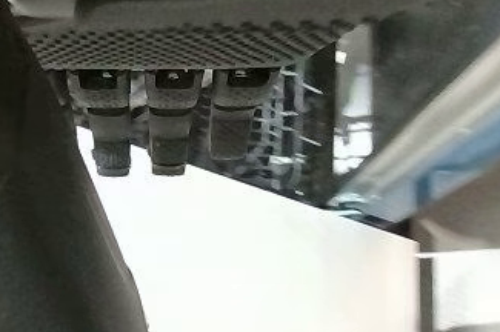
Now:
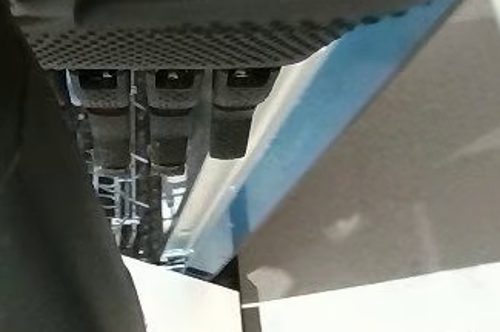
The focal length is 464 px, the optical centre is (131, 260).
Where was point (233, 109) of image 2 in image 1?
on the gripper
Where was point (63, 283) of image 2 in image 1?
on the gripper
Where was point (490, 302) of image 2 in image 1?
out of view
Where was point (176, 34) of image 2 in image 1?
on the gripper
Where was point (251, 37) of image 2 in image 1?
on the gripper
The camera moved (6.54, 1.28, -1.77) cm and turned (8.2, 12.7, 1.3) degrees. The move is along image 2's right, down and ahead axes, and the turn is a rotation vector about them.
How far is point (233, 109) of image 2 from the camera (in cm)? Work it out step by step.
Match in image 1: it moves with the camera, so can't triangulate
Depth ~ 15.9 cm
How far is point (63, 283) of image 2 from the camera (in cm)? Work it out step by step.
Match in image 1: it moves with the camera, so can't triangulate
Depth ~ 6.2 cm
